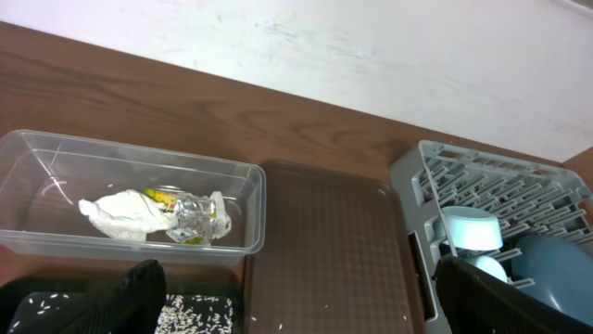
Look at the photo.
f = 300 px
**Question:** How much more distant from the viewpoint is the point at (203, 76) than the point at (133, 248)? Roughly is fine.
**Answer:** by 11 inches

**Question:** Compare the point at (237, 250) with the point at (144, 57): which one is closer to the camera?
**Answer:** The point at (237, 250) is closer.

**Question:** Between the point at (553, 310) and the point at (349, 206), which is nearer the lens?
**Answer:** The point at (553, 310) is closer to the camera.

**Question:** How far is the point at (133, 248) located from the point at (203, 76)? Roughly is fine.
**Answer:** Roughly 16 inches in a straight line.

